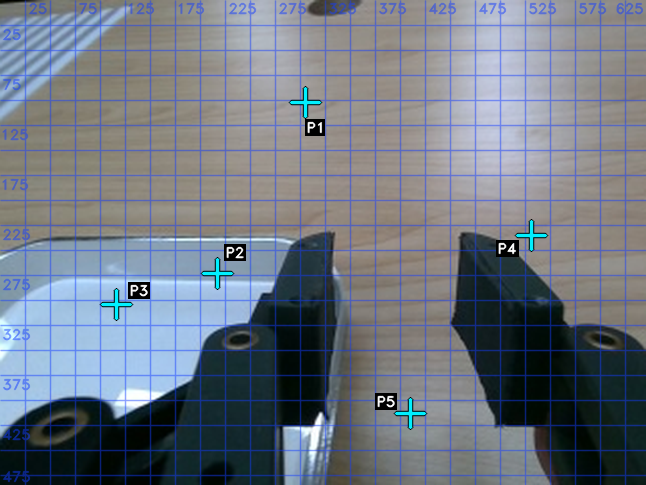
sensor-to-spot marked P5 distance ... 6 inches.
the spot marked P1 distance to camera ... 11 inches.
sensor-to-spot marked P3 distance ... 8 inches.
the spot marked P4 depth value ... 7 inches.
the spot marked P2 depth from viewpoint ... 7 inches.
